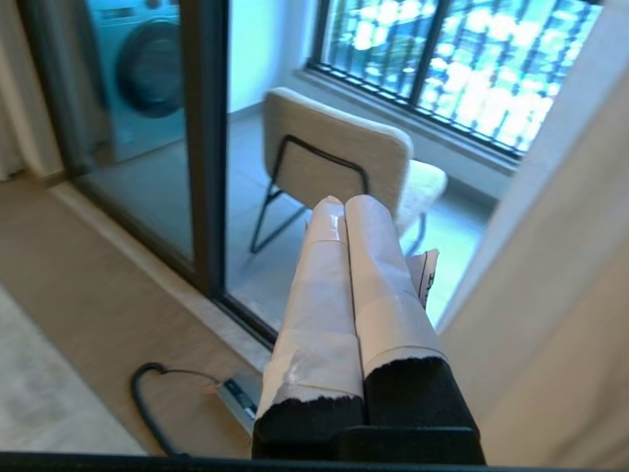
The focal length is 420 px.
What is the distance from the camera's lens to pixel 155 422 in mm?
1293

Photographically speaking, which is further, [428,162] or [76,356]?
[428,162]

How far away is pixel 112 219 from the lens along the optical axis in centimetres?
190.3

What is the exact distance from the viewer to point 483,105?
2.29 m

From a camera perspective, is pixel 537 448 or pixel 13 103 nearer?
pixel 537 448

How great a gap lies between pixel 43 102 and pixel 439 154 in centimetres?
200.2

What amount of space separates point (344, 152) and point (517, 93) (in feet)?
4.39

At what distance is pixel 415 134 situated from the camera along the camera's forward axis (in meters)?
2.46

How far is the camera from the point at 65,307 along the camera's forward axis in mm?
1542

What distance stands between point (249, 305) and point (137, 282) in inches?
18.10

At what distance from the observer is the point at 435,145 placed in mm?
2423

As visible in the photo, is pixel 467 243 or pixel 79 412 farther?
pixel 467 243

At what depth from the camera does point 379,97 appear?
259.1 cm

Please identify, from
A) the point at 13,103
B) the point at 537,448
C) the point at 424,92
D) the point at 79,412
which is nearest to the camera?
the point at 537,448

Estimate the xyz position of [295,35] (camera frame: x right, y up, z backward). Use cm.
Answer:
(-11.9, 126.6, -265.1)

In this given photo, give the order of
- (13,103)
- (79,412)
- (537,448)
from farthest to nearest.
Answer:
(13,103), (79,412), (537,448)

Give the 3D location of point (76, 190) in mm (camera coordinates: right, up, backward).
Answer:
(-1155, 220, -2022)

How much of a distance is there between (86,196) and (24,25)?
2.447 feet

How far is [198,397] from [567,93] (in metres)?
1.31

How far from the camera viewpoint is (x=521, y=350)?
1.641 ft

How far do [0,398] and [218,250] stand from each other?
0.80 m

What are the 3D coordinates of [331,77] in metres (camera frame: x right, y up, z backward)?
(0.116, 1.028, -2.718)

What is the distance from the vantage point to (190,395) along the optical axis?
53.73 inches
